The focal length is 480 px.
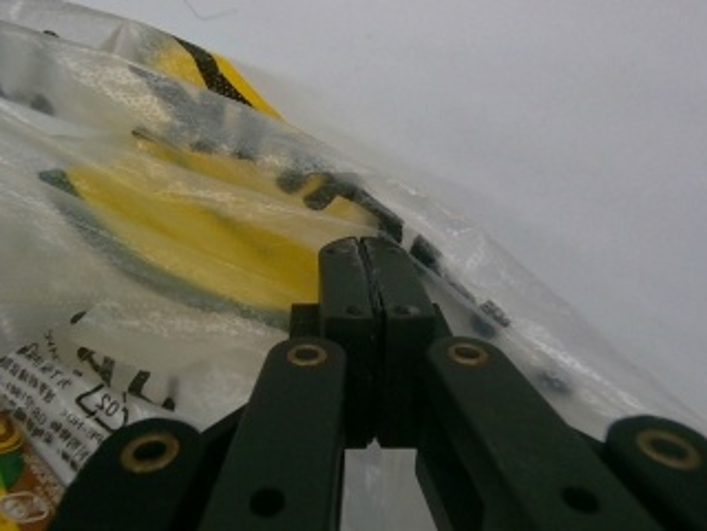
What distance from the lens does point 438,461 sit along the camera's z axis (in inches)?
2.90

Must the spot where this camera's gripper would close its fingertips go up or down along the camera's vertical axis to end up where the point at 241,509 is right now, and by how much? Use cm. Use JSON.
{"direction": "down", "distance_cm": 1.8}

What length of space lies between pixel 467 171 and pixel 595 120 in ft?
0.133

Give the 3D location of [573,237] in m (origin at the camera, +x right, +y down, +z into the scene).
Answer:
(0.058, -0.007, 0.130)

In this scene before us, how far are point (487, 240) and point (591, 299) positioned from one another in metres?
0.030

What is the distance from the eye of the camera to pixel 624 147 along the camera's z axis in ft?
0.456

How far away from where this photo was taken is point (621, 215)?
0.131m

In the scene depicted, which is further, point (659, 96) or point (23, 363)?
point (659, 96)

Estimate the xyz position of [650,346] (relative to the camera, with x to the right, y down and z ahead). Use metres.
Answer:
(0.070, 0.019, 0.117)

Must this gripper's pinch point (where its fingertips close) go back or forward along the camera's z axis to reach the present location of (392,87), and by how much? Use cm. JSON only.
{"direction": "forward", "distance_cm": 4.3}

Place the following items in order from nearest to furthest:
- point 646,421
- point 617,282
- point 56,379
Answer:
point 646,421 < point 56,379 < point 617,282

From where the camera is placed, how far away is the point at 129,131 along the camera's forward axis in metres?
0.133

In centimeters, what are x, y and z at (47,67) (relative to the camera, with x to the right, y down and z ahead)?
(-9.0, -5.8, 13.6)

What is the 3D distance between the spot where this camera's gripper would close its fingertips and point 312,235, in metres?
0.019

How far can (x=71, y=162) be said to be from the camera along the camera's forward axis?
125 mm

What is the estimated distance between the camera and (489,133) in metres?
0.145

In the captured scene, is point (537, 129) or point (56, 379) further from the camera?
point (537, 129)

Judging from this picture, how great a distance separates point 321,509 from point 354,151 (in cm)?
11.7

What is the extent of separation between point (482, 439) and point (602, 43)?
14.7 cm

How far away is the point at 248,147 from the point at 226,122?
0.42 inches

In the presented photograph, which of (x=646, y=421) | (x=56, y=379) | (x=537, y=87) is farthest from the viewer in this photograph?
(x=537, y=87)

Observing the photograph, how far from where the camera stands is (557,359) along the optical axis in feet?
0.332

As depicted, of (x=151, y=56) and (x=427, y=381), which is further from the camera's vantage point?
(x=151, y=56)

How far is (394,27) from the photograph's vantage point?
0.166 metres

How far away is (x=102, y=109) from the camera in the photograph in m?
0.135

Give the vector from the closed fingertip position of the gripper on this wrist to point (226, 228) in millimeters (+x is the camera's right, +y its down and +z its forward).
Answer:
(-35, -15, 4)
